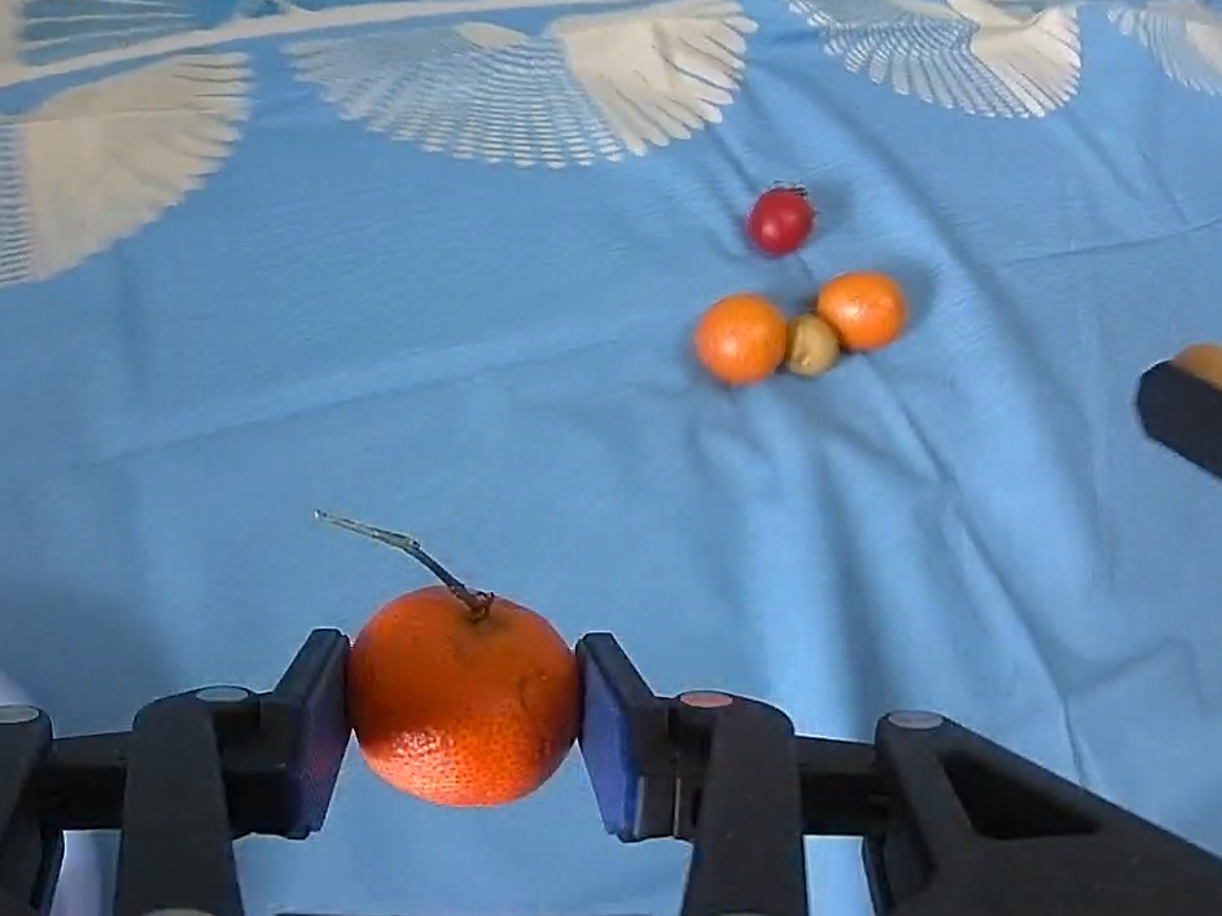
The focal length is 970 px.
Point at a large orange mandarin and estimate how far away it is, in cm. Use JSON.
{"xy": [463, 692], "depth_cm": 12.4}
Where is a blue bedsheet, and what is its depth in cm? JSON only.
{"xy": [80, 470], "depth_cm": 35.2}
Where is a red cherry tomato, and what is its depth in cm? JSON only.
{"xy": [779, 224], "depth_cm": 41.7}
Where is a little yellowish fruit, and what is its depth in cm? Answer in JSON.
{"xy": [815, 347], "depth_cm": 38.0}
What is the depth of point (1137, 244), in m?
0.449
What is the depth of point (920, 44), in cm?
53.2
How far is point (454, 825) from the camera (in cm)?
27.9
